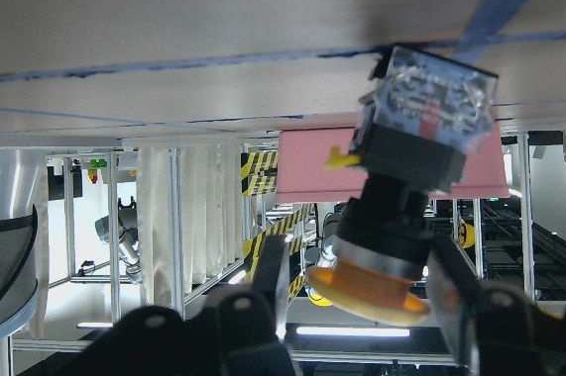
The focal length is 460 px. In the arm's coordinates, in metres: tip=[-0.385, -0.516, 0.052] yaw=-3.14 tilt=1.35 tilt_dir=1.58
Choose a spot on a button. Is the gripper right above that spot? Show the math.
Button: at (375, 291)
Spot straight below the gripper: (351, 62)
Gap right in the picture ≈ 0.004 m
Gap up in the picture ≈ 0.023 m, ignoring height (the point only appears below the landing spot because of the viewpoint)
Picture right, in the arm's axes = (cos(yaw), sin(yaw)) = (cos(-3.14), sin(-3.14)) = (-1.000, -0.002)
Picture up, in the arm's axes = (-sin(yaw), cos(yaw)) = (0.002, -1.000)
Move = gap right * picture right + gap up * picture up = 0.004 * (-1.000, -0.002) + 0.023 * (0.002, -1.000) = (-0.004, -0.023) m
Target = tip + move = (-0.385, -0.516) + (-0.004, -0.023) = (-0.389, -0.539) m
Distance to move = sqrt((-0.004)^2 + (-0.023)^2) = 0.023 m
Lined up (within 0.02 m)? 0.023 >= 0.02, so no
